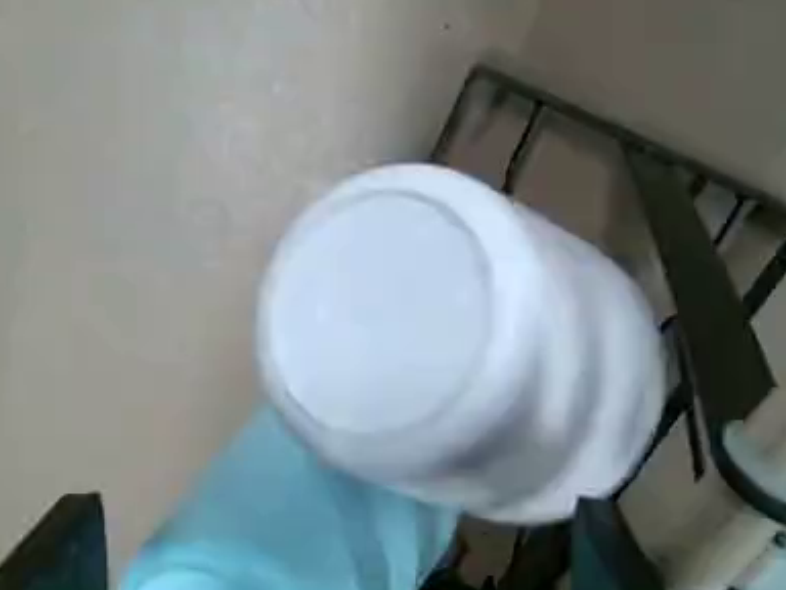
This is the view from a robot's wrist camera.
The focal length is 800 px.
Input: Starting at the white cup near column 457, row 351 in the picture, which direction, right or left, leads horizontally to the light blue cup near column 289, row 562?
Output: Left
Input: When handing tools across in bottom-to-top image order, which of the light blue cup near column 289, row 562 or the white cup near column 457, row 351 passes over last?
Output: The white cup
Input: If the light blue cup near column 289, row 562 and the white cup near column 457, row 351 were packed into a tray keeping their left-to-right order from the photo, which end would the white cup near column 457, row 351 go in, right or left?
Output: Right
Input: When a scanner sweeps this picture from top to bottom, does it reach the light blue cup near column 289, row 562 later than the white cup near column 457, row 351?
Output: Yes
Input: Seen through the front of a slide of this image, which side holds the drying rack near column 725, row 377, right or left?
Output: Right
